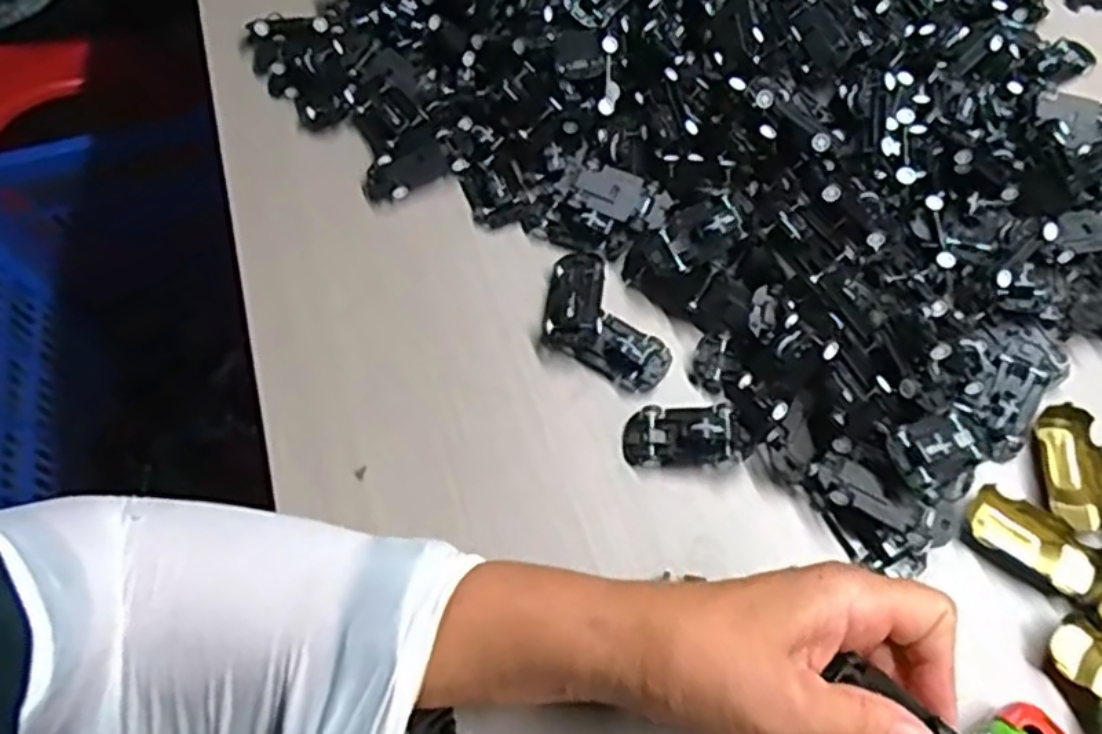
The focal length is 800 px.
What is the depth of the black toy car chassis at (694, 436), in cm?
40.5
